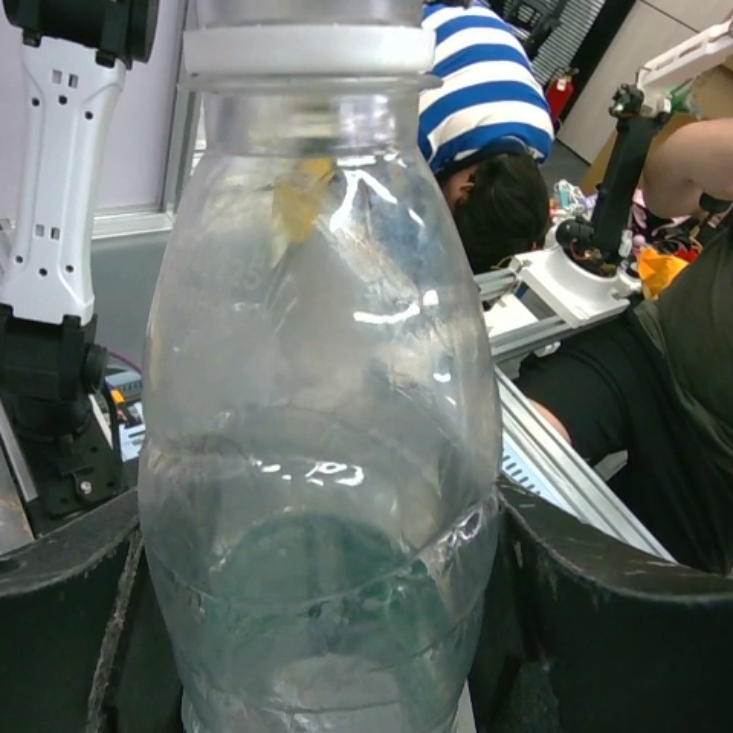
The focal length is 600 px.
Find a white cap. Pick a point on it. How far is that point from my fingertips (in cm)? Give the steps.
Where the fingertips would meet: at (330, 443), depth ≈ 14.9 cm
White cap: at (242, 49), depth ≈ 6.9 cm
Ahead = object depth - fingertip depth = 6.9 - 14.9 = -8.0 cm
Right of the fingertips ≈ -0.9 cm
Down from the fingertips ≈ -5.6 cm
Distance = sqrt(ahead^2 + right^2 + down^2) = sqrt((-8.0)^2 + (-0.9)^2 + (-5.6)^2) = 9.8 cm
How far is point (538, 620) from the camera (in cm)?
7.3
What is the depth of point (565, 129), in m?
4.024
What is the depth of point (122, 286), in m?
0.718
